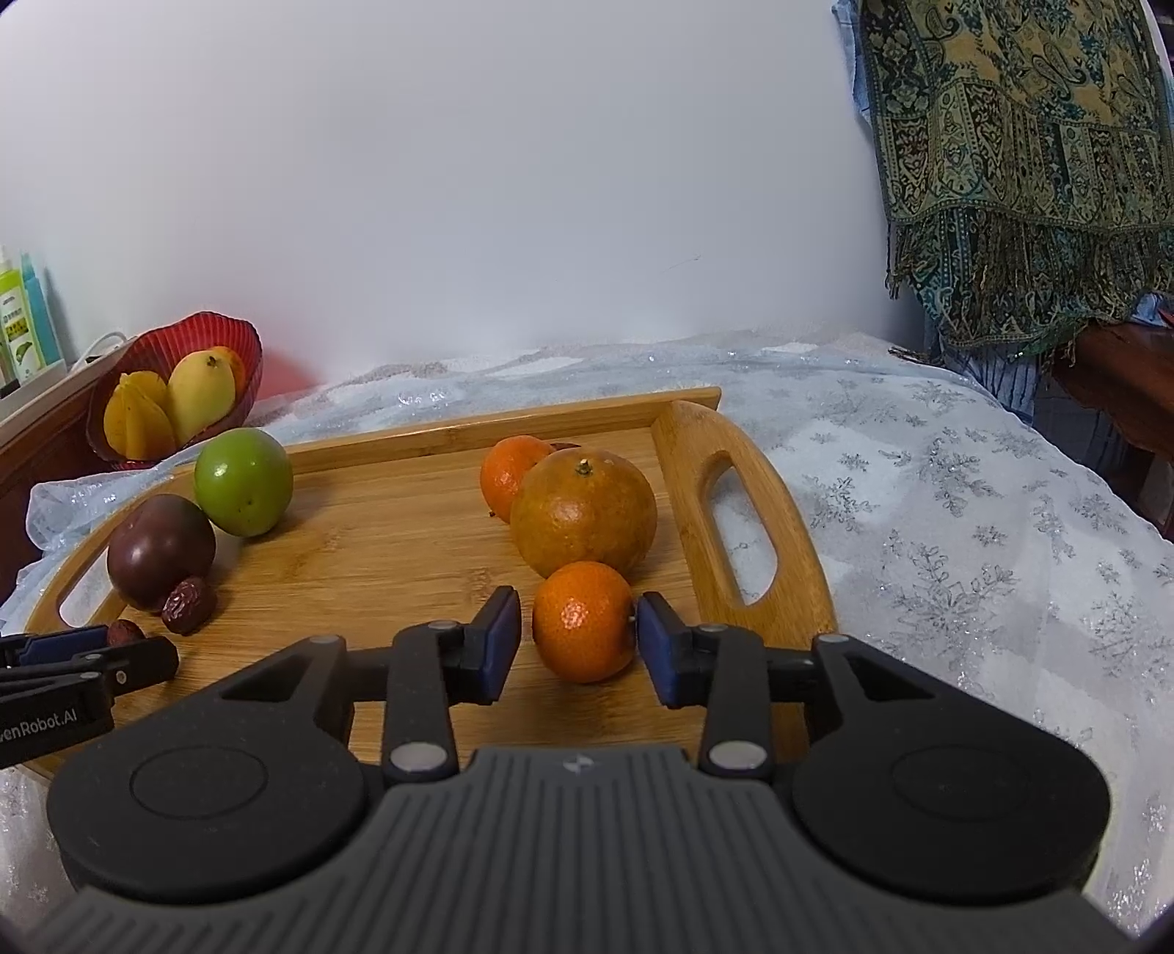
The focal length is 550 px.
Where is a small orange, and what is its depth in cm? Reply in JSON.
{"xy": [585, 641], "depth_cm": 15.1}
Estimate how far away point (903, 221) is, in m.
0.46
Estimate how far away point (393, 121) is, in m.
0.47
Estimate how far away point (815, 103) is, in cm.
46.2
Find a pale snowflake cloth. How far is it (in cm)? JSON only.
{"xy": [976, 555], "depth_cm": 19.4}
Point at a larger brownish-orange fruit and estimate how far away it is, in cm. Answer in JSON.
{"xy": [580, 505], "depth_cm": 18.1}
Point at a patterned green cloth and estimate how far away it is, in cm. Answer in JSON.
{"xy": [963, 74], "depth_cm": 32.6}
